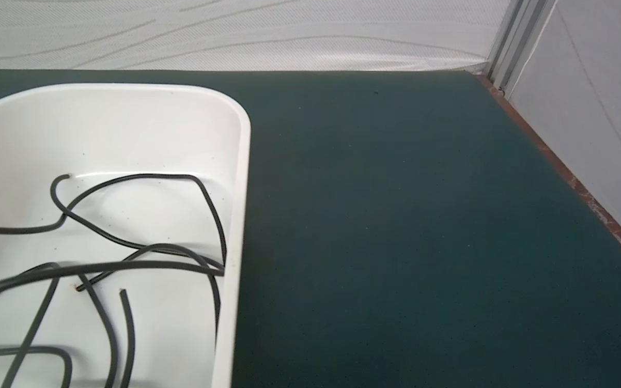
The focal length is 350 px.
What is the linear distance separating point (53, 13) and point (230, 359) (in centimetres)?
42.5

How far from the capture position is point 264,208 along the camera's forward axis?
0.249 metres

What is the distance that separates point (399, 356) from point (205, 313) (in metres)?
0.105

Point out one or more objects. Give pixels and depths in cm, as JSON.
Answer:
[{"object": "white oblong plastic tray", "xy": [119, 90], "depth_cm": 22.5}]

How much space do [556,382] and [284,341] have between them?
0.138 m

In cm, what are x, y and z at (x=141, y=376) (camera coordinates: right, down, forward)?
(-8.1, 8.3, 15.6)

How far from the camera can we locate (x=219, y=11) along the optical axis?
0.389m

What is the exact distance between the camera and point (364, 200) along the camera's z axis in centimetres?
26.3

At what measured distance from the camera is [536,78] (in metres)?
0.418

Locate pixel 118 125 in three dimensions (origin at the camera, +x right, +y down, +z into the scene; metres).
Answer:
(-0.133, -0.044, 0.236)

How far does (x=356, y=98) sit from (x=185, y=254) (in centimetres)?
24.1

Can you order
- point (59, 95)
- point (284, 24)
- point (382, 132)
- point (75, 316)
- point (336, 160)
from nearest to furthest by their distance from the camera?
point (75, 316), point (59, 95), point (336, 160), point (382, 132), point (284, 24)

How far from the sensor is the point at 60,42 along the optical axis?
15.11 inches

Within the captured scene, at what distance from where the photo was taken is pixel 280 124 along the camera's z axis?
32.9 cm

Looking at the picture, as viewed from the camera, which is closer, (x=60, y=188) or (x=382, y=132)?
(x=60, y=188)

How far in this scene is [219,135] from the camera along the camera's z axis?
0.232m

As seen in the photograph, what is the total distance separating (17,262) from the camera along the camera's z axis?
0.635ft

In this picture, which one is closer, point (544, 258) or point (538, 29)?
point (544, 258)
